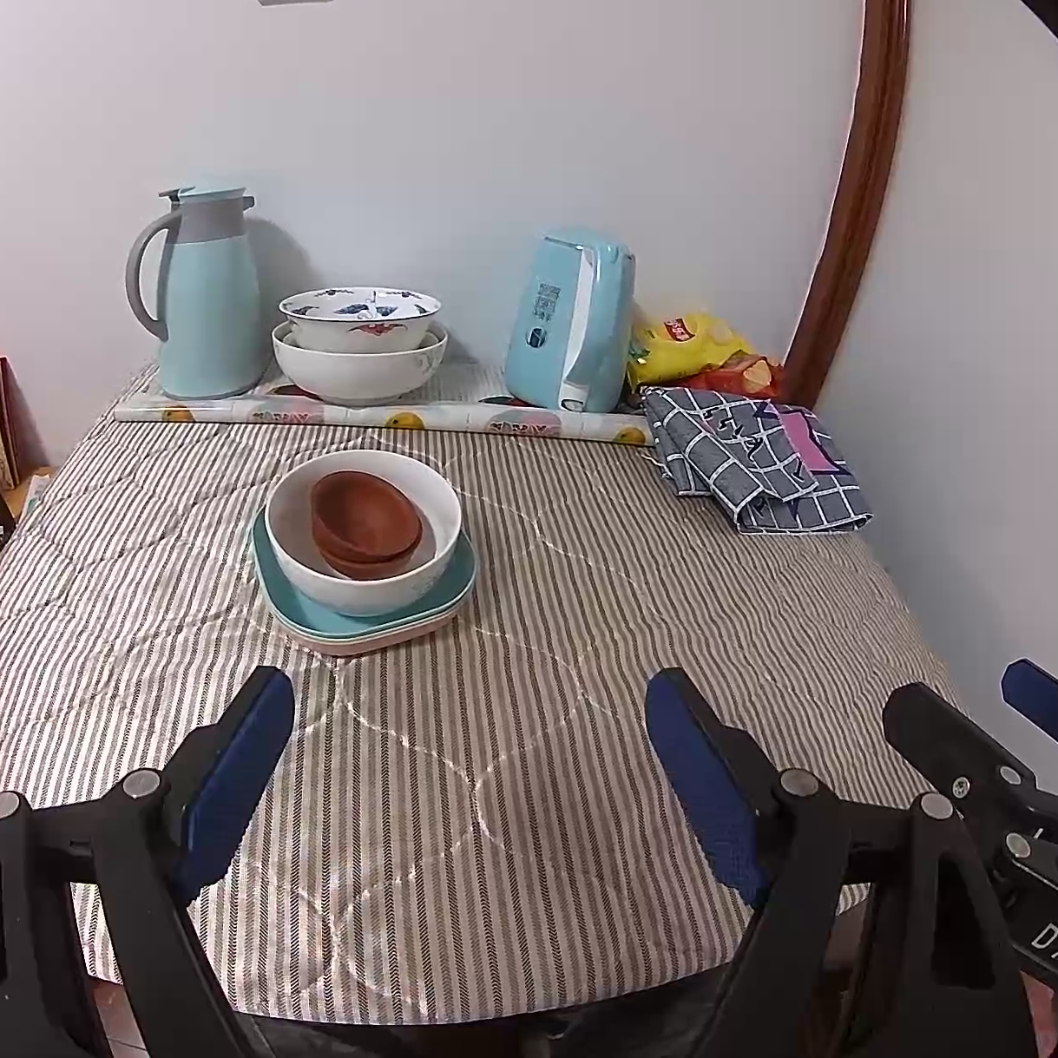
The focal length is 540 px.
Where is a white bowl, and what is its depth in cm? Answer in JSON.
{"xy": [287, 503], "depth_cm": 32.7}
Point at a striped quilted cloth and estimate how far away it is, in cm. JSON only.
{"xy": [470, 840], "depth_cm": 24.9}
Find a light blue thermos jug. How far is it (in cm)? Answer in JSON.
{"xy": [210, 327], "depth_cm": 49.7}
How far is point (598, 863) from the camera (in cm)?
24.3
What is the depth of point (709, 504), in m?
0.522
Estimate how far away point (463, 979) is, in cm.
18.9
